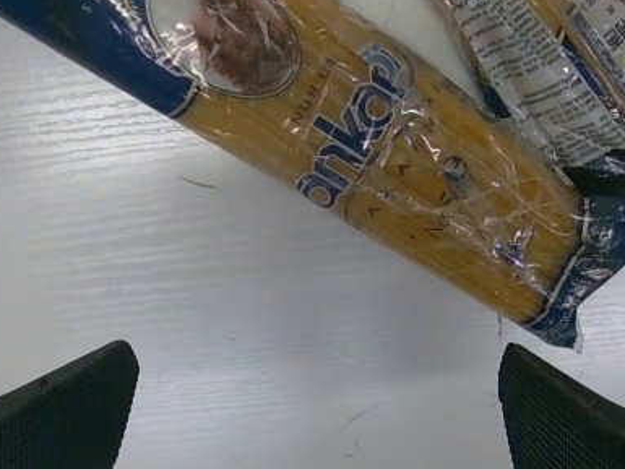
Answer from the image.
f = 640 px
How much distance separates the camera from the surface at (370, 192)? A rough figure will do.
9 inches
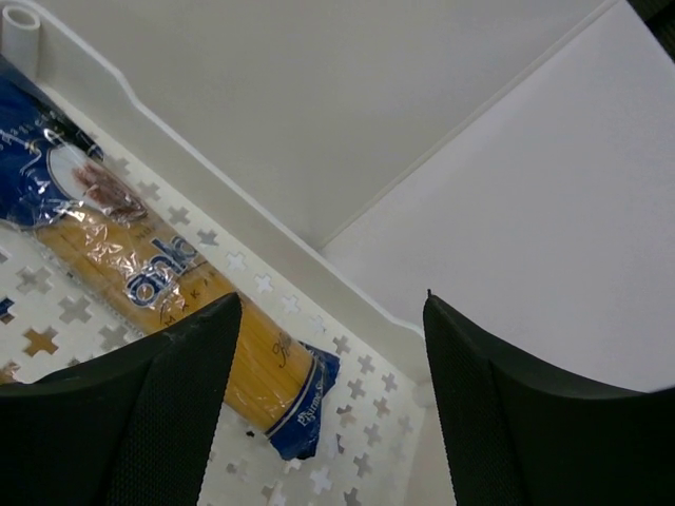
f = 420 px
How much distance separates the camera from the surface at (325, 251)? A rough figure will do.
29 inches
